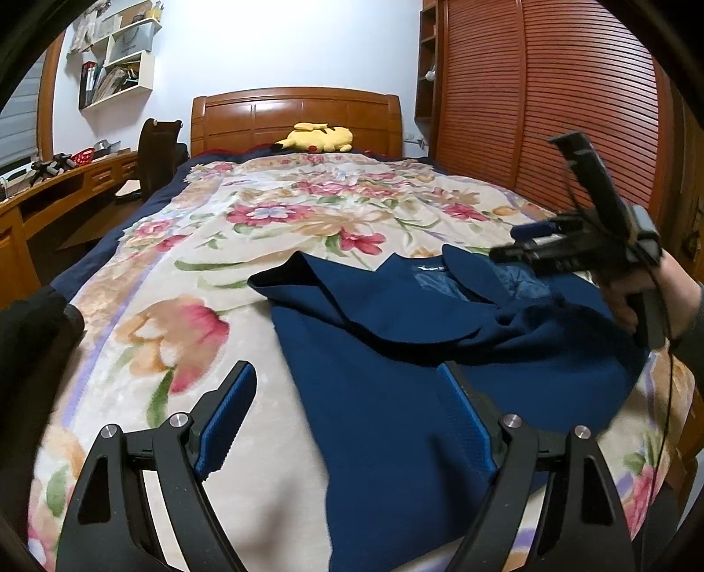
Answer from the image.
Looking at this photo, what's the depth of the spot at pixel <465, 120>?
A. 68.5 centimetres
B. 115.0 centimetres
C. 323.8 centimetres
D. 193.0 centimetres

B. 115.0 centimetres

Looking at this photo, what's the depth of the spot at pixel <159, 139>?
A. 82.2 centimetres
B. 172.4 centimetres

A. 82.2 centimetres

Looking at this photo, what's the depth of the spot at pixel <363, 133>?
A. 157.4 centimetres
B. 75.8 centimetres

A. 157.4 centimetres

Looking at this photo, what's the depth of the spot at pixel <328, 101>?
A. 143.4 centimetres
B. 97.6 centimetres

A. 143.4 centimetres

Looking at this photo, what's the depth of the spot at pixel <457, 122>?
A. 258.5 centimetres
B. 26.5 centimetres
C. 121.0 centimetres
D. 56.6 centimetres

C. 121.0 centimetres

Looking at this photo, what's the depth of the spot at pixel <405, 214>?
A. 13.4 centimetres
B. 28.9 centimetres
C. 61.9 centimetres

C. 61.9 centimetres

